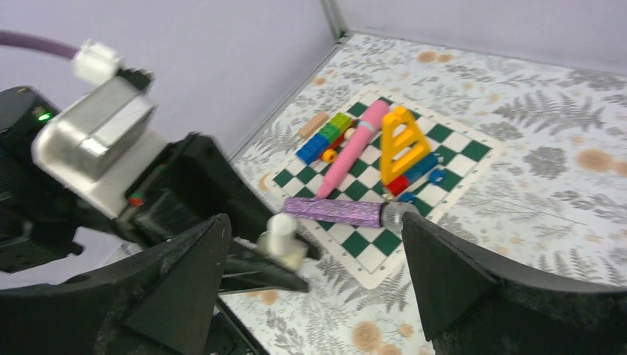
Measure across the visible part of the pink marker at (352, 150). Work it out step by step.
True span ≈ 22.7 cm
Edges: (323, 197), (383, 101)
Span in the image = √((383 − 323)² + (197 − 101)²) = 113 px
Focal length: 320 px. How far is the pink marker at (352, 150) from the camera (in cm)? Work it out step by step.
Depth = focal length × true span / span in the image = 320 × 22.7 / 113 = 64.3 cm
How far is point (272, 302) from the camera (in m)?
0.534
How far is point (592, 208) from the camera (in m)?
0.440
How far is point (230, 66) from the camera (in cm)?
74.8
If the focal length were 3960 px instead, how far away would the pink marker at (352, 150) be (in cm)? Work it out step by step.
Depth = focal length × true span / span in the image = 3960 × 22.7 / 113 = 795.5 cm
